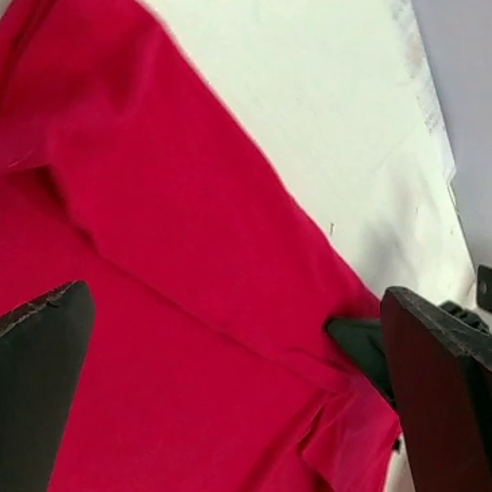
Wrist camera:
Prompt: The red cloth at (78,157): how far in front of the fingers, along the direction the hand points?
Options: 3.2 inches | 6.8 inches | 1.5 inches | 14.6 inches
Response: 3.2 inches

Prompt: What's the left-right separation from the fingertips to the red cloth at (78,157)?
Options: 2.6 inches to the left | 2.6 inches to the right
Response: 2.6 inches to the left

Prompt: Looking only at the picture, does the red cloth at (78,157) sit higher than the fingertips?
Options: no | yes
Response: yes

